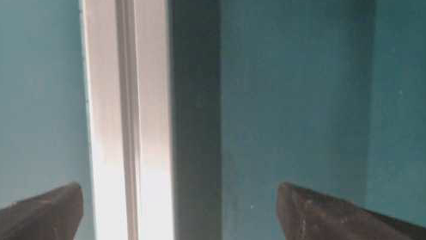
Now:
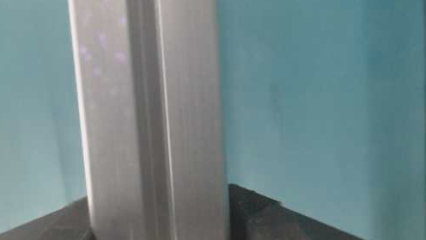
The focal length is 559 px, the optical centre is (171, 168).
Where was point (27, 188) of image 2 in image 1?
out of view
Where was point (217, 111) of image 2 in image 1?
moved
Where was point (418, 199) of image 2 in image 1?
out of view
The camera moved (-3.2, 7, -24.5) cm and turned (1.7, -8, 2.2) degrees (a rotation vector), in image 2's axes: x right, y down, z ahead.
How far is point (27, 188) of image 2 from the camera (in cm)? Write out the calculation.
Same point in image 1: out of view, so can't triangulate
Estimated depth ≈ 53.5 cm
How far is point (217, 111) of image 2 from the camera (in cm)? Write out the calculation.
Same point in image 1: it moved, so can't triangulate
Estimated depth ≈ 10.8 cm
